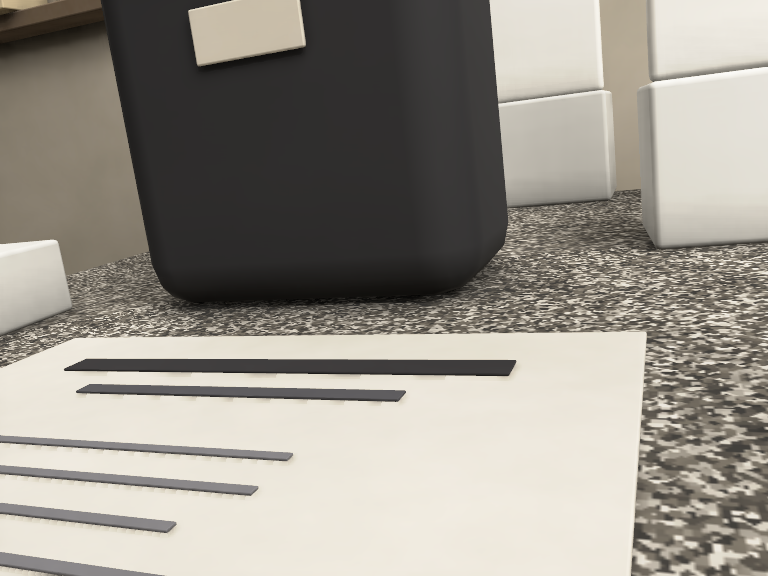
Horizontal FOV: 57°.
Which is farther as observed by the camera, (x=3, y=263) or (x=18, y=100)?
(x=18, y=100)

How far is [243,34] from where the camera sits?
444 mm

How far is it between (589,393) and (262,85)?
0.29m

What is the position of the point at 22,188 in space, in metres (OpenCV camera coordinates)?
(-0.985, -0.271, 1.929)

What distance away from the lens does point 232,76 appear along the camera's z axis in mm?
459

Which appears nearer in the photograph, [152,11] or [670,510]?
[670,510]

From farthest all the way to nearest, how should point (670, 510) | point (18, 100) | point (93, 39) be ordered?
1. point (18, 100)
2. point (93, 39)
3. point (670, 510)

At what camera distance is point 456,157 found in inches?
17.10

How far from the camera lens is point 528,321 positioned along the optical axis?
1.286 feet

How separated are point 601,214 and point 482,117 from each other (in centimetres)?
32.9

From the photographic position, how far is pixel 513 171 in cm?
88.1

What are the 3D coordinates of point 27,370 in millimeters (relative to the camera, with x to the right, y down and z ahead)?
(-206, 48, 408)

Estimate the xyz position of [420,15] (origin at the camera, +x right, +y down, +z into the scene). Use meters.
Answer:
(0.021, -0.158, 0.411)

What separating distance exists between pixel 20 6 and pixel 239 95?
153.5 cm

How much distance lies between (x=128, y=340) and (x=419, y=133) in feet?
0.73

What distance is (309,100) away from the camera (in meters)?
0.44

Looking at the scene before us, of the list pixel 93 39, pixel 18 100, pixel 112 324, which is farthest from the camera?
pixel 18 100

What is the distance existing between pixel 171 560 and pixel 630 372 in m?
0.19

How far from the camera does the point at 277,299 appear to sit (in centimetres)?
51.9

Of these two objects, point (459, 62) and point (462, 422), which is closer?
point (462, 422)

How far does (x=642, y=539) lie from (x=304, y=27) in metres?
0.36

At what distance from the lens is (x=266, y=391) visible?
1.044 feet

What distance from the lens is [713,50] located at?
1.716ft
